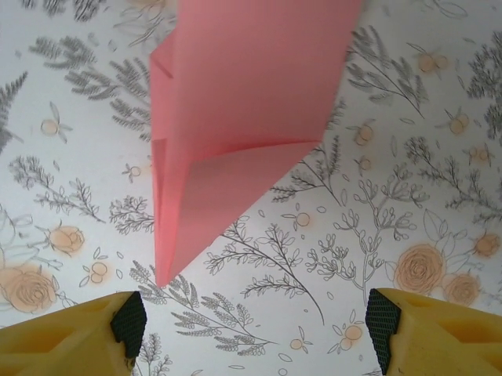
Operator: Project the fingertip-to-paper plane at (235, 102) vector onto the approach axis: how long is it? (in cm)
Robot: 10.3
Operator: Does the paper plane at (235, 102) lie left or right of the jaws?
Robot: left
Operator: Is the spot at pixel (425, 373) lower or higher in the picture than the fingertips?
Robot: lower
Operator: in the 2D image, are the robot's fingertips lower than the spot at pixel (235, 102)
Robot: yes
